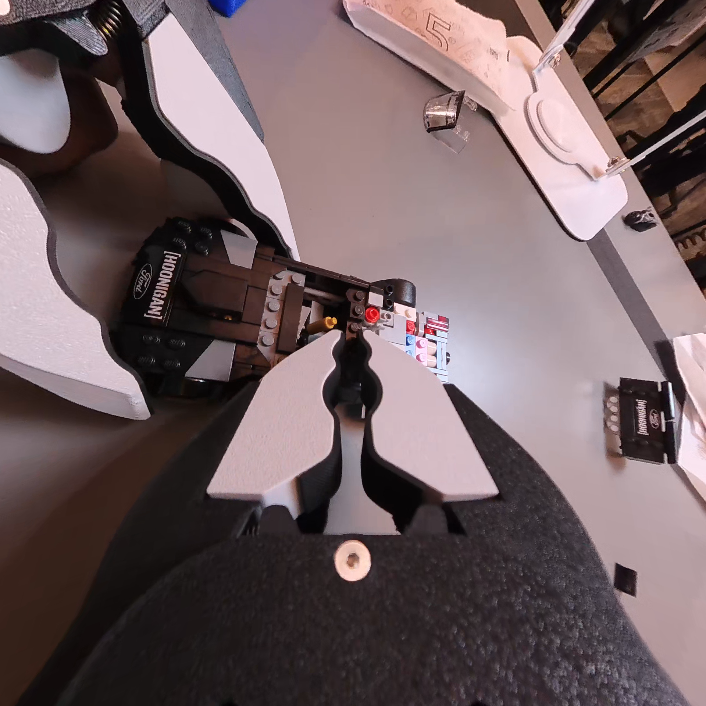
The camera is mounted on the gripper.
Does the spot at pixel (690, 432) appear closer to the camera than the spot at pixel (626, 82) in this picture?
Yes.
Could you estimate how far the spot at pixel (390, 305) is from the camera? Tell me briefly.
Around 0.154 m.
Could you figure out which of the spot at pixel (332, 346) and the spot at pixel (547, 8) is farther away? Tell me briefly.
The spot at pixel (547, 8) is the farther one.
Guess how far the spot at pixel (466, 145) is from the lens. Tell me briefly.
0.257 m.
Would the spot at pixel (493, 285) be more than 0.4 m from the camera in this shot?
No.
